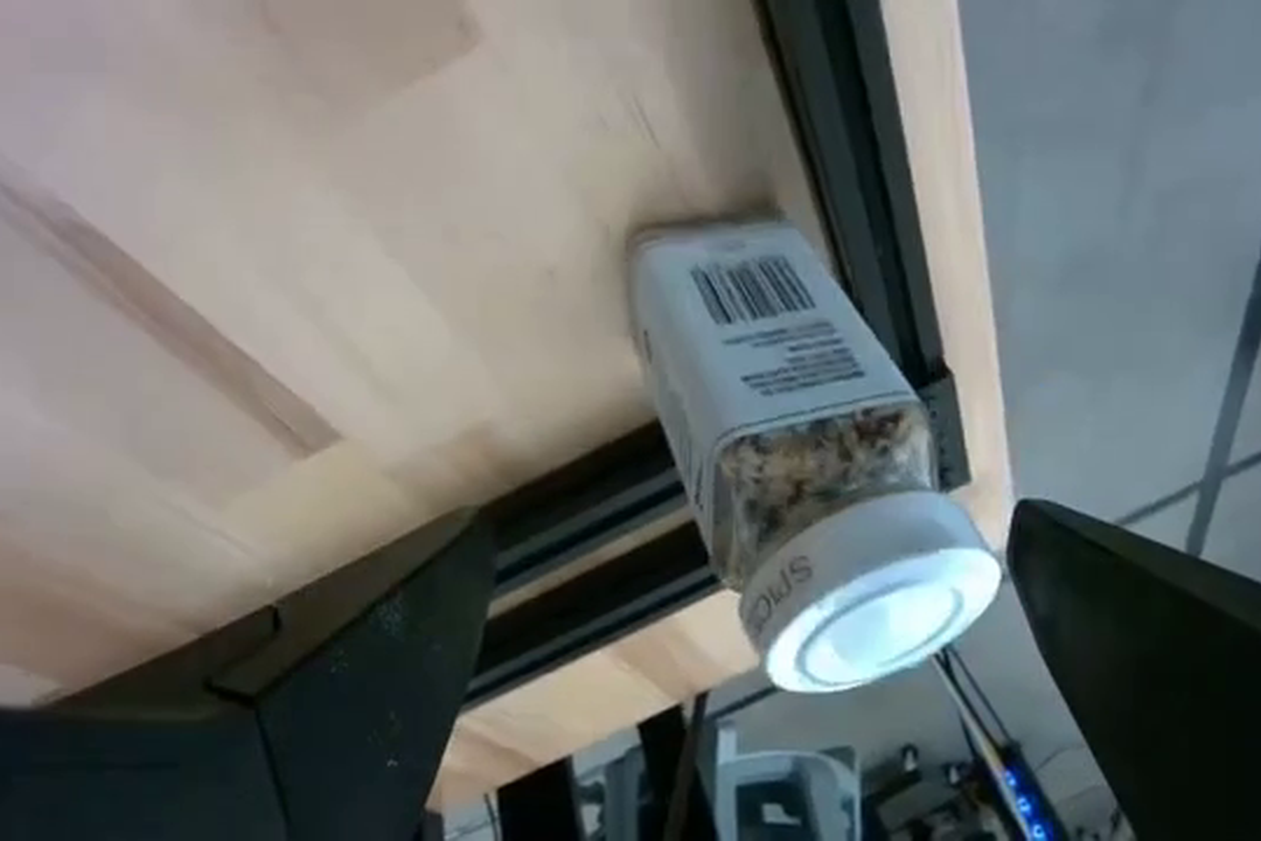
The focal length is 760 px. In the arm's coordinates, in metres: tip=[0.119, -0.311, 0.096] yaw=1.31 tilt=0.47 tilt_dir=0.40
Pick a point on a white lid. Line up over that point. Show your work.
White lid: pixel (876, 585)
Spot straight below the gripper: (614, 215)
Offset right in the image ≈ 0.021 m
Offset up in the image ≈ -0.020 m
Image right, in the arm's axes = (cos(yaw), sin(yaw)) = (cos(1.31), sin(1.31)) = (0.258, 0.966)
Image up, in the arm's axes = (-sin(yaw), cos(yaw)) = (-0.966, 0.258)
Move = offset right × image right + offset up × image up = 0.021 × (0.258, 0.966) + (-0.020) × (-0.966, 0.258) = (0.025, 0.015) m
Target = tip + move = (0.119, -0.311) + (0.025, 0.015) = (0.144, -0.296) m
Distance to move = √(0.025² + 0.015²) = 0.029 m
Lined up before moving (within 0.02 m)? 0.029 ≥ 0.02, so no
